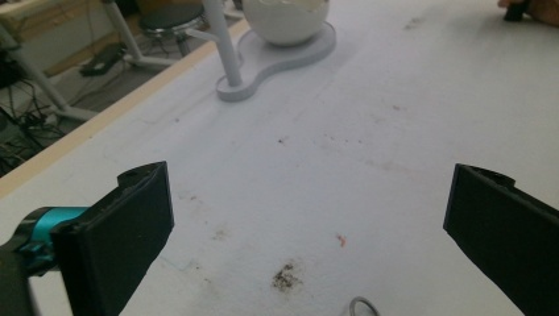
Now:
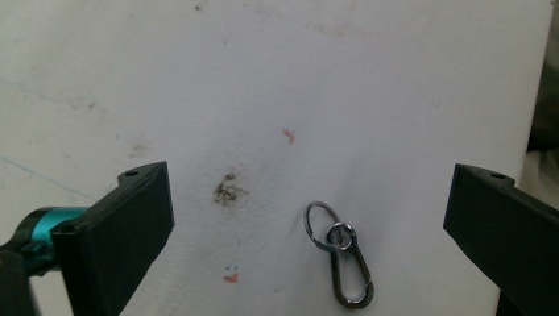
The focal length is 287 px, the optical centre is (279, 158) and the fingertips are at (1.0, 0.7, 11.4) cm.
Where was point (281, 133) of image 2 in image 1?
[334, 237]
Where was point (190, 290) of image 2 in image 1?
out of view
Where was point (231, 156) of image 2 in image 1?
[291, 249]
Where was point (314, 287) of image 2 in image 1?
out of view
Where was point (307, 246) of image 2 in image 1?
out of view
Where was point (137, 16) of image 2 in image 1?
[237, 143]
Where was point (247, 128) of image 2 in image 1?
[307, 229]
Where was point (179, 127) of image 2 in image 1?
[254, 221]
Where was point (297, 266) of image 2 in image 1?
out of view
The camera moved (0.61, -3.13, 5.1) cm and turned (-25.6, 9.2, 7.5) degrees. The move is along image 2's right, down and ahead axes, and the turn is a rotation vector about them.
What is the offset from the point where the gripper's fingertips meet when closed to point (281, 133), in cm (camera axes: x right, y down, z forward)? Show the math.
Match in image 1: (334, 237)
Lens distortion: small
Corrected for the turn = (334, 237) rotated by (25.6, -9.2, -7.5) degrees = (287, 102)
Disparity in y = 102 − 133 = -31 px
Pixels from centre = 102 − 158 = -56 px
Depth = (focal length × move down − pixels from centre × move ahead) ÷ disparity = (287 × (-3.13) − (-56) × 5.1) ÷ (-31) = (-898.31 − (-285.6)) ÷ (-31) = -612.71 ÷ (-31) = 19.8 cm
Right of the camera = (x − centre x) × depth ÷ focal length = (281 − 279) × 19.8 ÷ 287 = 0.1 cm
Down from the camera = (y − centre y) × depth ÷ focal length = (133 − 158) × 19.8 ÷ 287 = -1.7 cm
Offset = (right, down, depth) − fingertips = (0.1, -1.7, 19.8) − (1.0, 0.7, 11.4) = (-0.9, -2.4, 8.4) cm
Between the fingers? no
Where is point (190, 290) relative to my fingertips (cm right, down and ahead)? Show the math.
Match in image 1: out of view, so can't triangulate
Depth ≈ 17.0 cm
Right of the camera = (x − centre x) × depth ÷ focal length = (190 − 279) × 17.0 ÷ 287 = -5.3 cm
Down from the camera = (y − centre y) × depth ÷ focal length = (290 − 158) × 17.0 ÷ 287 = 7.8 cm
Offset = (right, down, depth) − fingertips = (-5.3, 7.8, 17.0) − (1.0, 0.7, 11.4) = (-6.3, 7.1, 5.6) cm
Between the fingers? no
